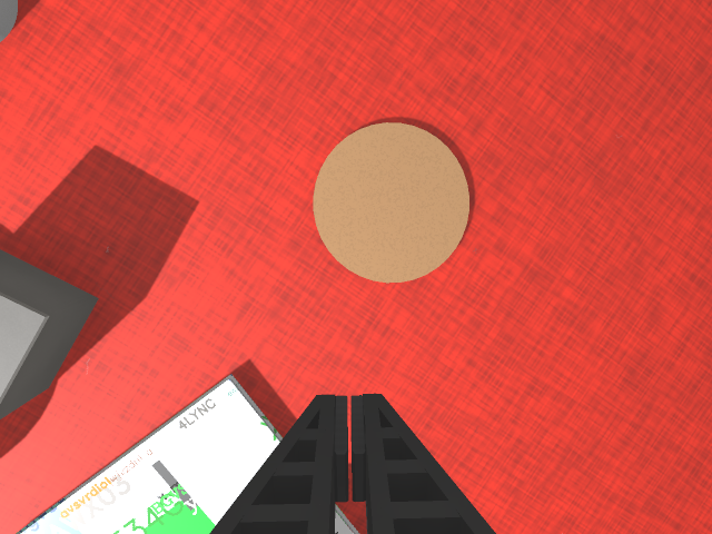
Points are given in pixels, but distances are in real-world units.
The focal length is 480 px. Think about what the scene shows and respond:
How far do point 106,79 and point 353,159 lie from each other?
0.432 feet

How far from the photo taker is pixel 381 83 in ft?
0.858

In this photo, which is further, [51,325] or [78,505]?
[78,505]

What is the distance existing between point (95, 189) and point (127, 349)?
85 millimetres

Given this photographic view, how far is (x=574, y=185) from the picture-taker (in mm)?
281

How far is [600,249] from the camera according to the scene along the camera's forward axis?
287 millimetres

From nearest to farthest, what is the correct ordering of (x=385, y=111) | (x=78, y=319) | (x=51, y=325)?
(x=51, y=325), (x=78, y=319), (x=385, y=111)

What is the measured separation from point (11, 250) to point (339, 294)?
16.9 centimetres

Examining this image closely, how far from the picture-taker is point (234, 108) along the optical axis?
25.2 centimetres

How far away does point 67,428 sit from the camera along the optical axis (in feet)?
0.829

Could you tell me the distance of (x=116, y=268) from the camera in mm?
250

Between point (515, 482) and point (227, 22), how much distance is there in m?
0.309

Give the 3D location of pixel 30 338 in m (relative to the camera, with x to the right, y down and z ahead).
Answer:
(-0.134, 0.030, 0.197)

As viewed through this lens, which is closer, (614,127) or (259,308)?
(259,308)

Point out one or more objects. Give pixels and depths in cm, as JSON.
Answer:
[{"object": "coaster", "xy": [391, 203], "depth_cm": 26.3}]

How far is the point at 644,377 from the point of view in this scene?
0.297 meters

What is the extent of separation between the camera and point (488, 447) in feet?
0.940

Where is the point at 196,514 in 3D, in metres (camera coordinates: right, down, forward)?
(-0.085, 0.133, 0.256)
